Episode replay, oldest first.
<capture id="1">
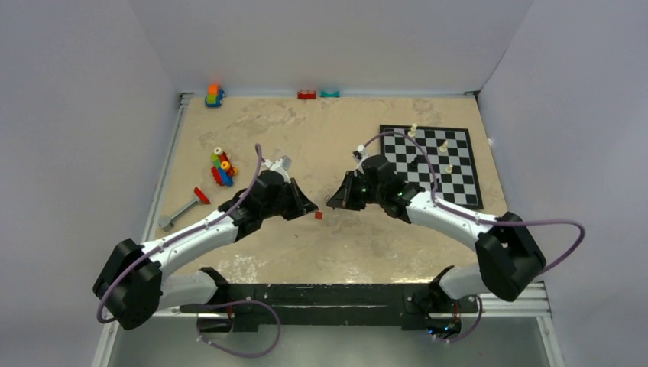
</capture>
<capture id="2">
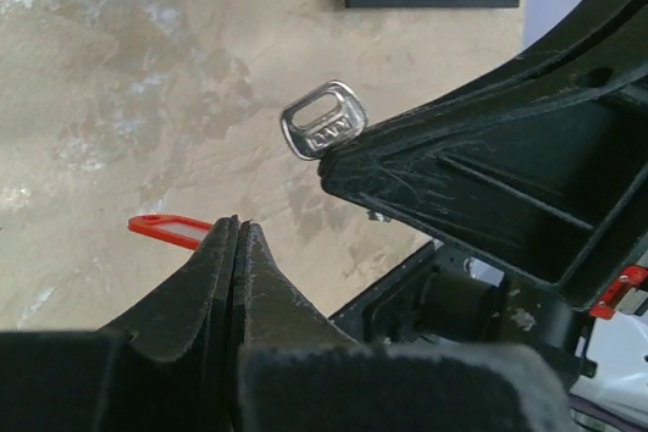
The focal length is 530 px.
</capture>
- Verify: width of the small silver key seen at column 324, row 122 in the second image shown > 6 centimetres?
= No.
